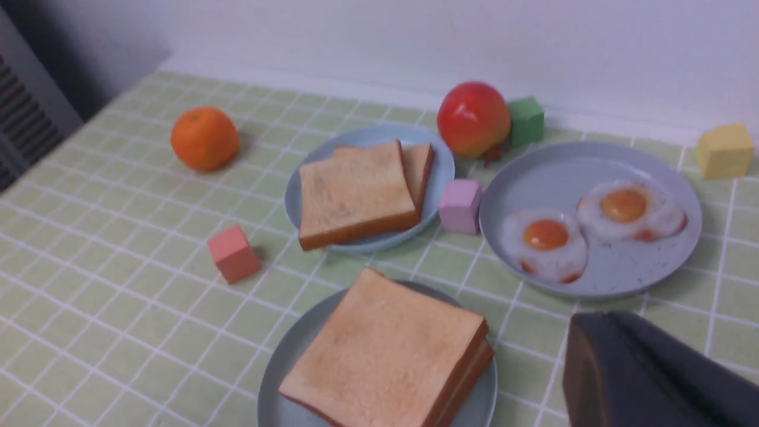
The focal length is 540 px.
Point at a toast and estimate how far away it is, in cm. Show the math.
Position in the image: (359, 206)
Opposite edges: (302, 209), (406, 183)
Span in pixels = √((406 − 302)² + (209 − 183)²) = 107 px
True span ≈ 10.9 cm
Distance from the camera = focal length × true span ÷ span in pixels = 540 × 10.9 ÷ 107 = 55.0 cm
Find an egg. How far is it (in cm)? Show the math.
Position in the image: (544, 242)
Opposite edges: (503, 234), (588, 253)
Span in pixels = √((588 − 503)² + (253 − 234)²) = 87 px
True span ≈ 7.6 cm
Distance from the camera = focal length × true span ÷ span in pixels = 540 × 7.6 ÷ 87 = 47.2 cm
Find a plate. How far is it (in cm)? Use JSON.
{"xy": [547, 178], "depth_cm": 54.6}
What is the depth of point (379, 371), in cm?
38.8
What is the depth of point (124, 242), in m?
0.624
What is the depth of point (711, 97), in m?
0.530
